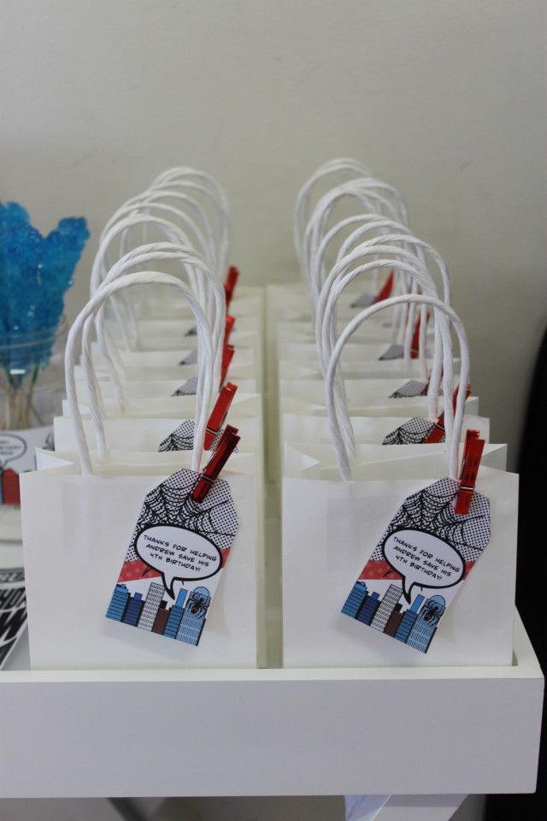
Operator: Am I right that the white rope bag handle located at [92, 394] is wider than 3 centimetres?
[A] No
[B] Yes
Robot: B
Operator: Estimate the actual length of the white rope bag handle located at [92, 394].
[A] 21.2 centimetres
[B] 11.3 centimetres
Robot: B
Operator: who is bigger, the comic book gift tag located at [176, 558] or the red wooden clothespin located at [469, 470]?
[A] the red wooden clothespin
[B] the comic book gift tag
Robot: B
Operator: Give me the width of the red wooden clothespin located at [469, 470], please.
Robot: 0.9 centimetres
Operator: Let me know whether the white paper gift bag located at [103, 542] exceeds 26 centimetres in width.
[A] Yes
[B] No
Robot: B
